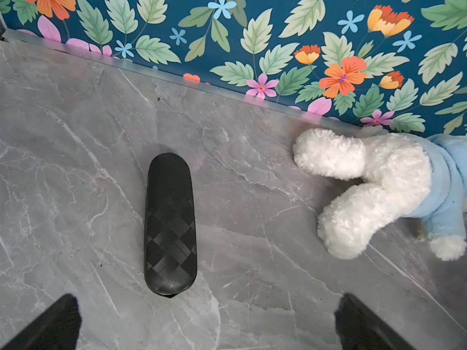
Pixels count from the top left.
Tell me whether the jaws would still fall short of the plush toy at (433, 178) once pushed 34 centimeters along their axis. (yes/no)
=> no
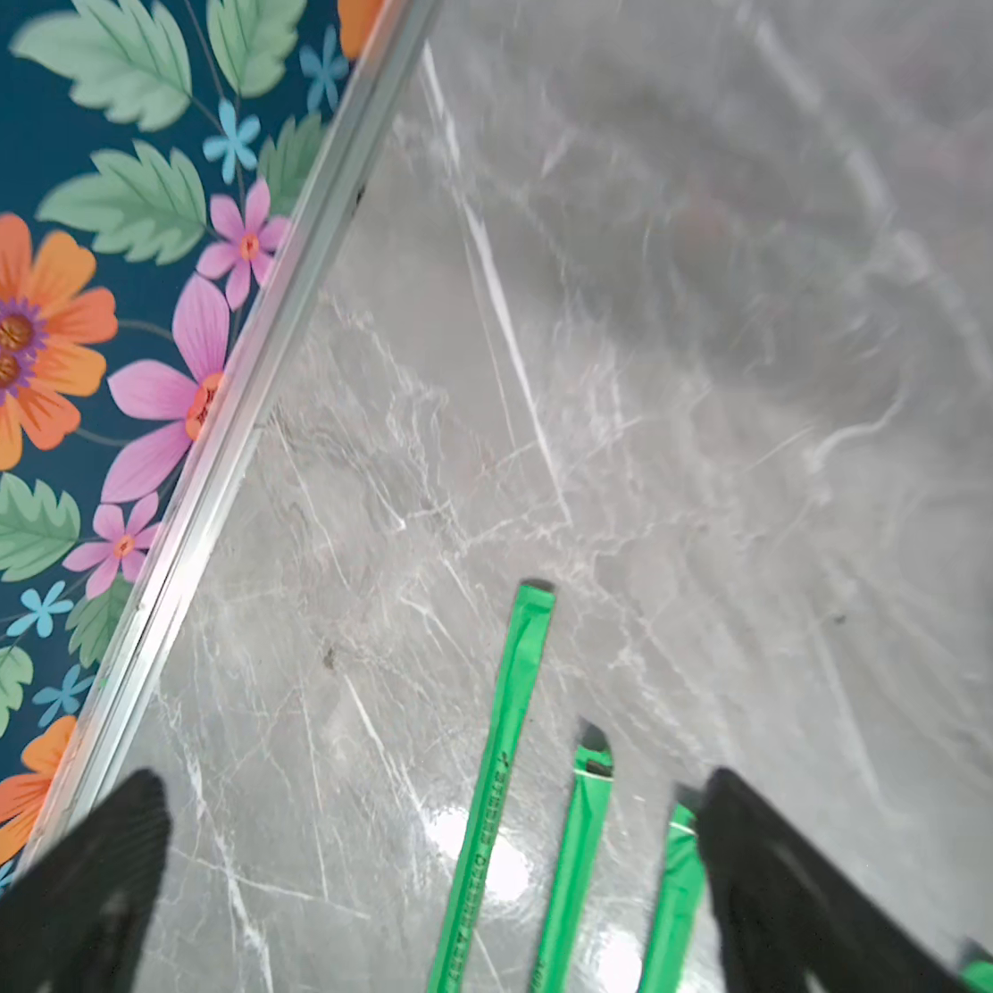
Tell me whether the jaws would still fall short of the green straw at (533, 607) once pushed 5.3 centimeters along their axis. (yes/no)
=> yes
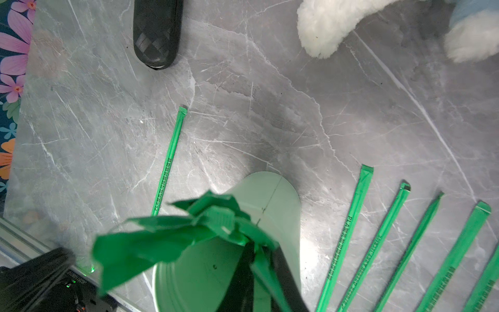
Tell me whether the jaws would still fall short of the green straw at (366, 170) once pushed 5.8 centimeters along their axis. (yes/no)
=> yes
